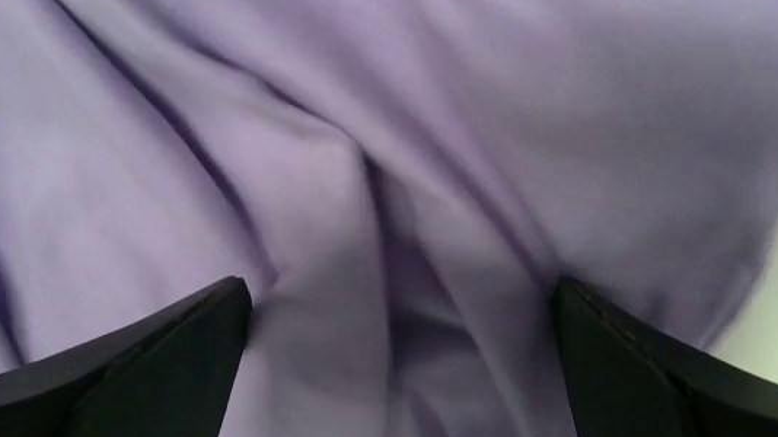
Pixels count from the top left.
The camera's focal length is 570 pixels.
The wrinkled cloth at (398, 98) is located 0.05 metres from the end effector's fingertips.
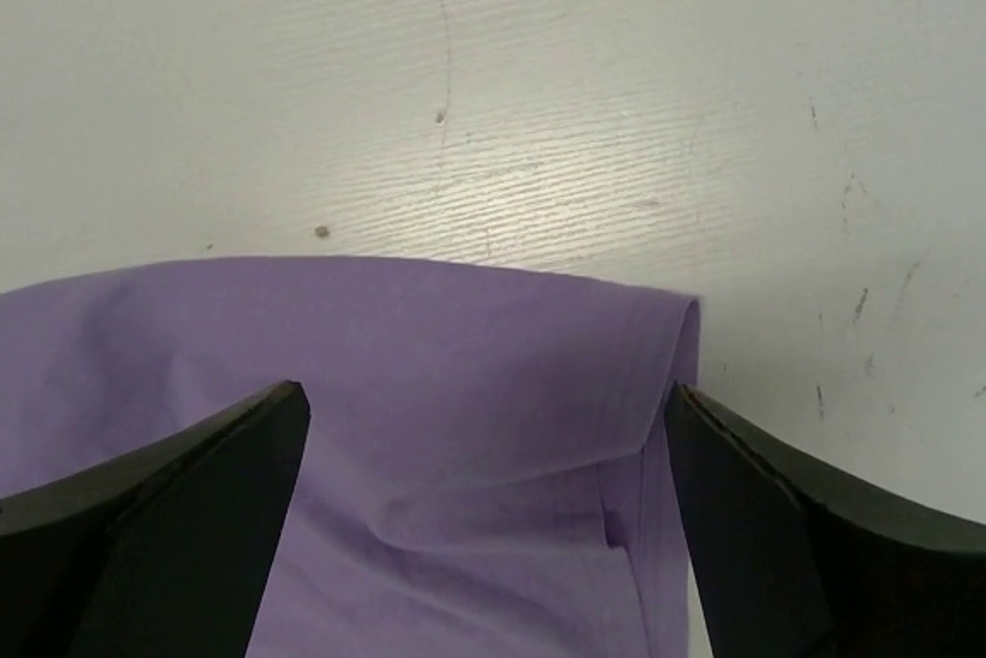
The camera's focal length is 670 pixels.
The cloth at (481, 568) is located 0.18 metres from the end effector's fingertips.
